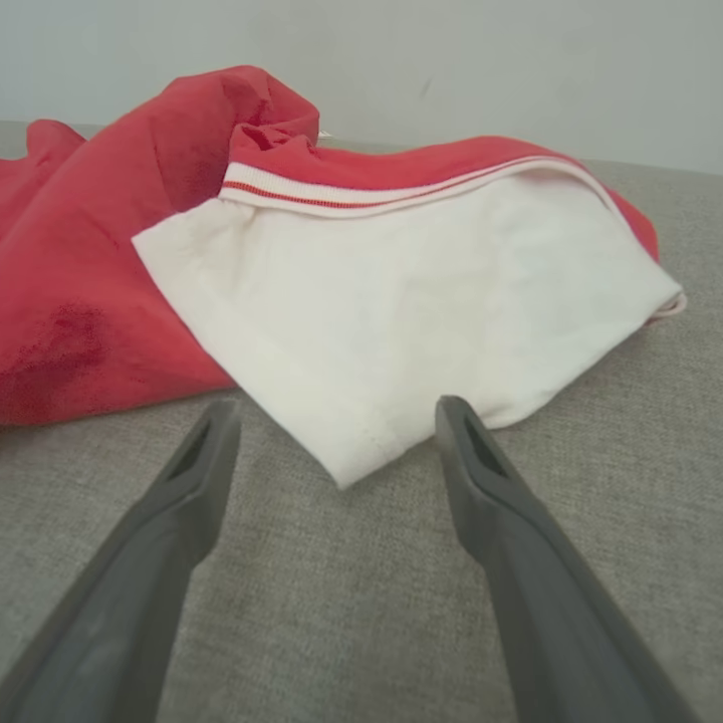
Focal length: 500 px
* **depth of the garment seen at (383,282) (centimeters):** 15.4
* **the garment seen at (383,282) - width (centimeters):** 12.0
